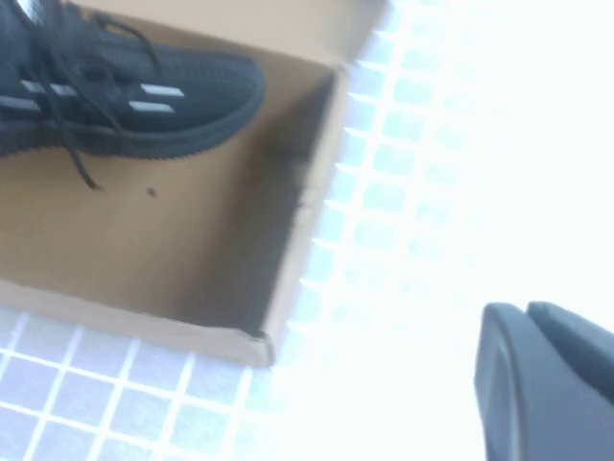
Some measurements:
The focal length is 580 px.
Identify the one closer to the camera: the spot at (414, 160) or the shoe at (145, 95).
Of the spot at (414, 160) and the shoe at (145, 95), the camera is closer to the shoe at (145, 95).
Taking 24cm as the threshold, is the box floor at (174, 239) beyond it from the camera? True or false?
true
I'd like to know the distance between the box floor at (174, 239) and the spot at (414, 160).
distance from the box floor at (174, 239) to the spot at (414, 160) is roughly 23.1cm
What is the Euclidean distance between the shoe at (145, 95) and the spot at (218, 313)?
As the crow flies, the shoe at (145, 95) to the spot at (218, 313) is 18.9cm.
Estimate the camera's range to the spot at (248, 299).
From the lens, the spot at (248, 299) is about 48.4cm away.
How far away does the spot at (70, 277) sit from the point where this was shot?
The spot at (70, 277) is at a depth of 49.2cm.
